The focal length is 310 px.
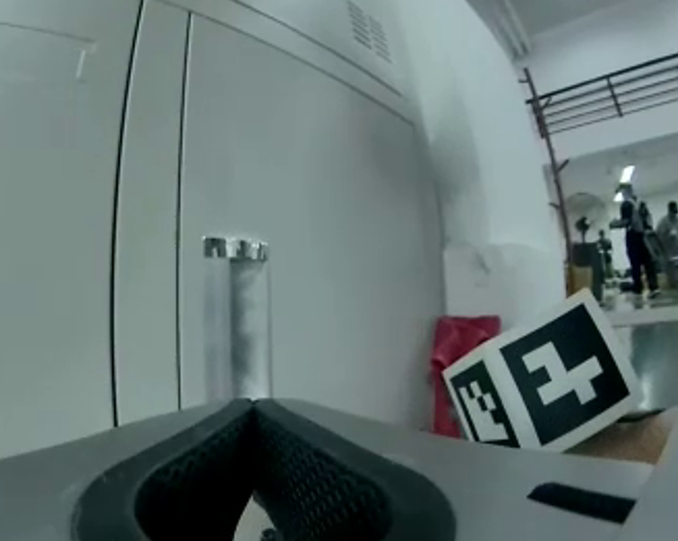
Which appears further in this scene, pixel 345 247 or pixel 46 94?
pixel 345 247

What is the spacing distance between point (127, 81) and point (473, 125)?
39.4cm

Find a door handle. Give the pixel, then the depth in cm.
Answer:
[233,322], 16.0 cm

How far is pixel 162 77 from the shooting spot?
0.13 m

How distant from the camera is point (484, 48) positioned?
38.2cm

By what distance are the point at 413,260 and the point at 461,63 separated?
0.30 metres

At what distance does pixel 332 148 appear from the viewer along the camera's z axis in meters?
0.23

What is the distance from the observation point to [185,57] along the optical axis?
0.14 meters

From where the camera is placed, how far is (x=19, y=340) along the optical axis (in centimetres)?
8.1

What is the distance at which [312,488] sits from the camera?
7.9cm

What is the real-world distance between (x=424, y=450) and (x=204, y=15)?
0.789 ft

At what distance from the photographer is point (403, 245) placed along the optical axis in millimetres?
293

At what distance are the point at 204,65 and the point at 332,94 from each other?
0.376 ft

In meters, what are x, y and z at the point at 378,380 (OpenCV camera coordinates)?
(0.034, 0.090, 0.260)

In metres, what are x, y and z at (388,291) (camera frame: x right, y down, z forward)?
(0.042, 0.017, 0.272)

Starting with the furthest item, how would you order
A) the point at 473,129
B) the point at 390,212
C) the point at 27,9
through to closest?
1. the point at 473,129
2. the point at 390,212
3. the point at 27,9

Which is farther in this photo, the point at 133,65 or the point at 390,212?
the point at 390,212

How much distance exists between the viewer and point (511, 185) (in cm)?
36.4
